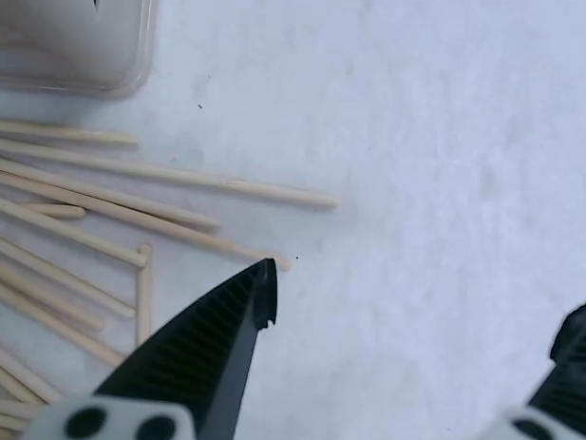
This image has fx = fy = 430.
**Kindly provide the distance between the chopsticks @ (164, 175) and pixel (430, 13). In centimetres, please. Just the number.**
13.8

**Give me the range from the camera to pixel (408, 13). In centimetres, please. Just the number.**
19.1

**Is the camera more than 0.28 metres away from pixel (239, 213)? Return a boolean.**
false

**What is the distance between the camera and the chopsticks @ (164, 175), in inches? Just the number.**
7.5

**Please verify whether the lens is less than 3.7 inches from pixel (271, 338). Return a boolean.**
false

